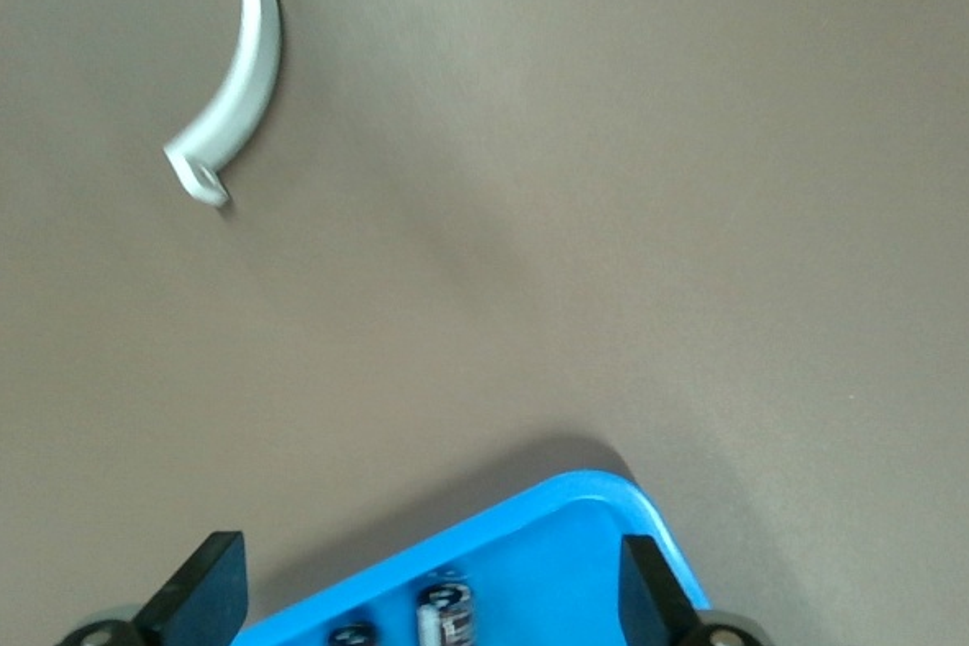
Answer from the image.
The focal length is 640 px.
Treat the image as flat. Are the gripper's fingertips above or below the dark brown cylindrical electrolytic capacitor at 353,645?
Above

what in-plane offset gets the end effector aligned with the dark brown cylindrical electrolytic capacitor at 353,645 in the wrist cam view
Left: 5.2 cm; down: 11.5 cm

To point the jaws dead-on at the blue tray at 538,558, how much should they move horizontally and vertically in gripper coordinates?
Right: 4.5 cm; down: 7.3 cm

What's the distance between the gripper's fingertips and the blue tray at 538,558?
About 18.4 cm

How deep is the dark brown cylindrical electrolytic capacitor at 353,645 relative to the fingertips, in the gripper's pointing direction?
About 15.3 cm

